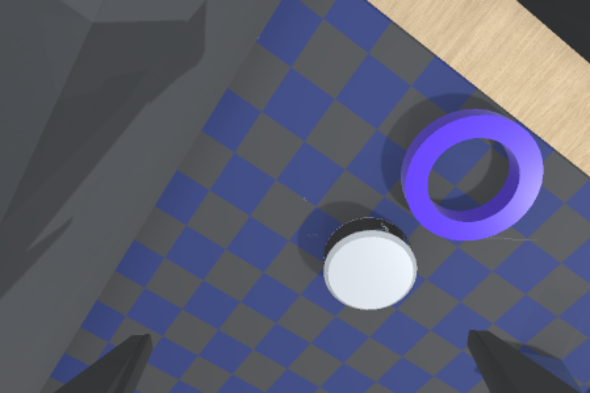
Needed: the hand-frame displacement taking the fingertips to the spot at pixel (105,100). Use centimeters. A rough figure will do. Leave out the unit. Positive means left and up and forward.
4, 6, 1
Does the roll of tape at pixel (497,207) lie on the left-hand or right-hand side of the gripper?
right
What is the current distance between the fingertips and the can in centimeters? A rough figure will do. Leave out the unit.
30
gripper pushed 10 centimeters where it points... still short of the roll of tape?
Yep.
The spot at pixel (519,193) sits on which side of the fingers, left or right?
right
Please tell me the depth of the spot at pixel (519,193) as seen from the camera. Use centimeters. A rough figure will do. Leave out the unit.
39
